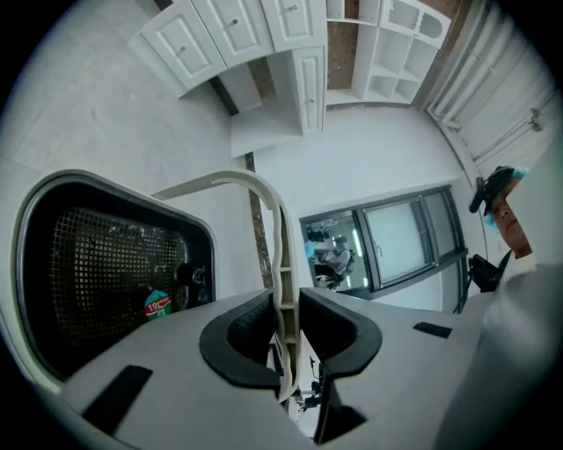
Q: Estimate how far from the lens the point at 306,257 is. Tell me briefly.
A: That's 1259 mm.
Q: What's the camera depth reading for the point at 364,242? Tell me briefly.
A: Close to 1209 mm.
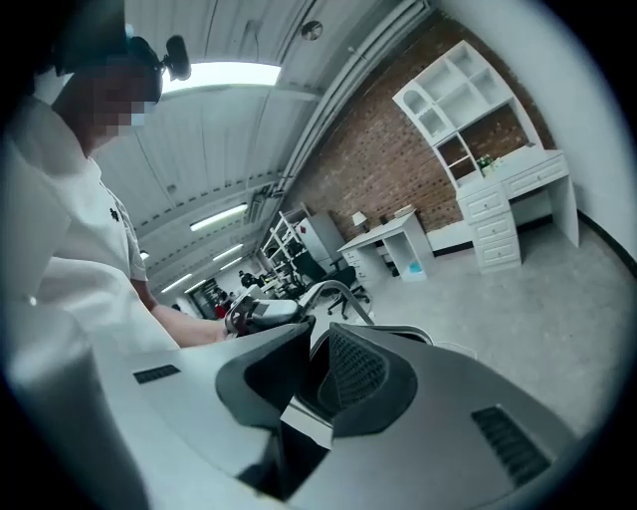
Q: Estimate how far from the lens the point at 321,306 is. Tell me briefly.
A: That's 2629 mm.
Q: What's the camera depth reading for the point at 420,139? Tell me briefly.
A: Close to 1298 mm.
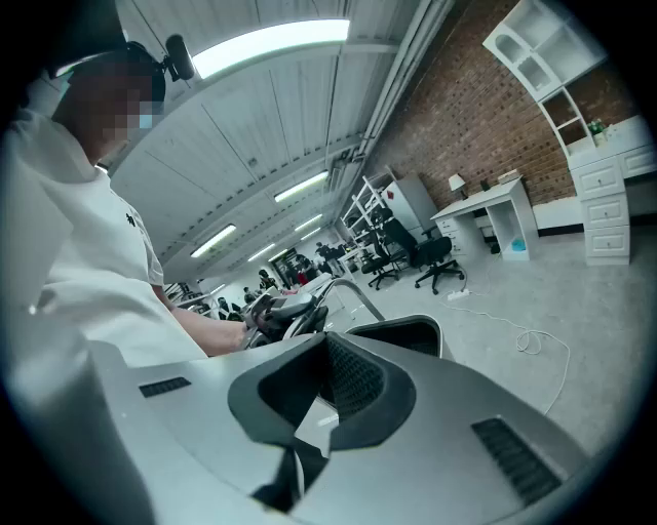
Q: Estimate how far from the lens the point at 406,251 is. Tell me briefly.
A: That's 1815 mm.
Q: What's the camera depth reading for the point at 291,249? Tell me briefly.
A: Close to 4713 mm.
